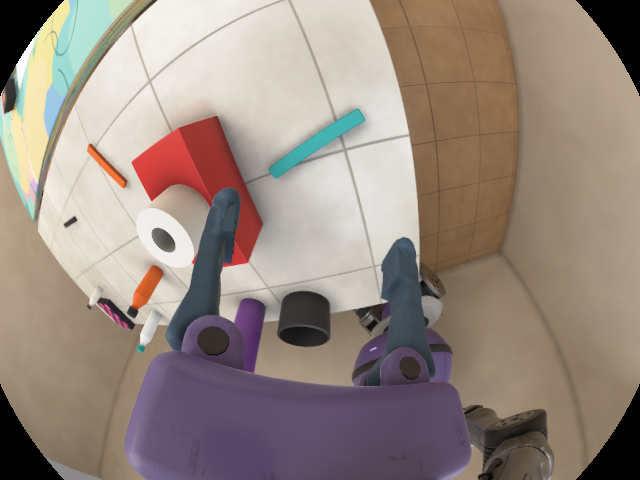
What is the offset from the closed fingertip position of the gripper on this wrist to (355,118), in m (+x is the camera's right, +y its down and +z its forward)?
(0.043, -0.137, 0.084)

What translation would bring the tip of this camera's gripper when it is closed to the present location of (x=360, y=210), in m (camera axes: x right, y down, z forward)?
(0.062, -0.038, 0.174)

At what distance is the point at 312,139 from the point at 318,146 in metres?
0.012

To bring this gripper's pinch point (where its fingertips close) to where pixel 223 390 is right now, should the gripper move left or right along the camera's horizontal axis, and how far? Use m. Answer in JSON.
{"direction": "left", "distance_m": 0.017}

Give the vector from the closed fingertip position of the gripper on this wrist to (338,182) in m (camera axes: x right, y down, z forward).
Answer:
(0.027, -0.073, 0.147)

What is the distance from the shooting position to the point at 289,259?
0.374 meters

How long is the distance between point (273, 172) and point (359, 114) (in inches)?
5.20

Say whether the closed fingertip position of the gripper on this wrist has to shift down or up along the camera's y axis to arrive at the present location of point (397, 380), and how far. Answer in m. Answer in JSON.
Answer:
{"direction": "down", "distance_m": 0.052}

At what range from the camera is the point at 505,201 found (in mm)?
1049

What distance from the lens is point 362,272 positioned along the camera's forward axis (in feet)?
1.288

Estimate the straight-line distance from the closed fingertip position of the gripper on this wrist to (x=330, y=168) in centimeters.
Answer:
16.2

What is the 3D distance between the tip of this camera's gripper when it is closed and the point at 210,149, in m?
0.171

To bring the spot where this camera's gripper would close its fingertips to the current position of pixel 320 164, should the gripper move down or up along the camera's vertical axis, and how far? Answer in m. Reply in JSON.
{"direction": "up", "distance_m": 0.093}

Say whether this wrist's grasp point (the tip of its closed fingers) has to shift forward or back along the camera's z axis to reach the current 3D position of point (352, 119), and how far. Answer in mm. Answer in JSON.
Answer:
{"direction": "forward", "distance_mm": 85}

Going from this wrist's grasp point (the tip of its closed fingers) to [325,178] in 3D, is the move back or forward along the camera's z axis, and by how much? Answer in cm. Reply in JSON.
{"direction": "forward", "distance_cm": 14.4}

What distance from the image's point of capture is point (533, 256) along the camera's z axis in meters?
0.893

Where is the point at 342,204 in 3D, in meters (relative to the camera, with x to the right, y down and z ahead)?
(0.033, -0.052, 0.304)

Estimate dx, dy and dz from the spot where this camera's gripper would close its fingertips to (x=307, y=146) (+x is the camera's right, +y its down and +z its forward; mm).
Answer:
(-14, -109, 107)

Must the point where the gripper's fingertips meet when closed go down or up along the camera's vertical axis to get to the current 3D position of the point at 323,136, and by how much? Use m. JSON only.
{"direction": "up", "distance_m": 0.119}

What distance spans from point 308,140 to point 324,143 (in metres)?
0.020
